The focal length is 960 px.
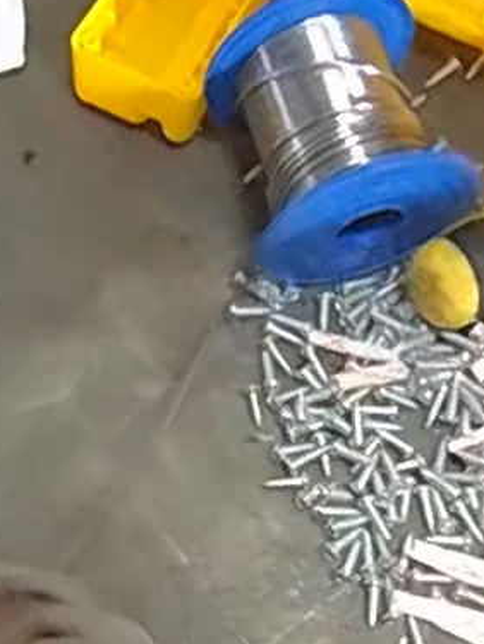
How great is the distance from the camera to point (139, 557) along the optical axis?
27.2cm

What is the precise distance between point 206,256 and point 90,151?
0.177ft

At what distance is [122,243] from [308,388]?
7.6 cm

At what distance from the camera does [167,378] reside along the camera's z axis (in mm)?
295

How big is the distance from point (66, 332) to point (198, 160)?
0.074 meters

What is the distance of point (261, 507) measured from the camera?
27.9 cm

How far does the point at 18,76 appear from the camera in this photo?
1.056 feet

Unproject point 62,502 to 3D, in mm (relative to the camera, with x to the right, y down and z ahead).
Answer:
(-53, 53, 277)

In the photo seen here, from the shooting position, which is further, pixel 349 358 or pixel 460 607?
pixel 349 358

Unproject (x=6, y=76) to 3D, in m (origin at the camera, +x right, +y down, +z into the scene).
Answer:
(-0.078, -0.080, 0.321)

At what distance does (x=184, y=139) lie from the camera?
1.061 feet

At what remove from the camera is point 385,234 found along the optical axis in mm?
293

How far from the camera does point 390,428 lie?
0.292 metres

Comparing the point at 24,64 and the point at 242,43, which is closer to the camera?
the point at 242,43

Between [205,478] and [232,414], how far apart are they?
0.84 inches

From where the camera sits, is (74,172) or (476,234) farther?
(74,172)

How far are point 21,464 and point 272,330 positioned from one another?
0.087 metres

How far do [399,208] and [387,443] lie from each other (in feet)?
0.223

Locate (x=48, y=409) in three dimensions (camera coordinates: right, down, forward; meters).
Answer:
(-0.058, 0.026, 0.286)

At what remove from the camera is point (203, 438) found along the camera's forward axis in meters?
0.287

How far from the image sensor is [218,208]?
31.8 centimetres
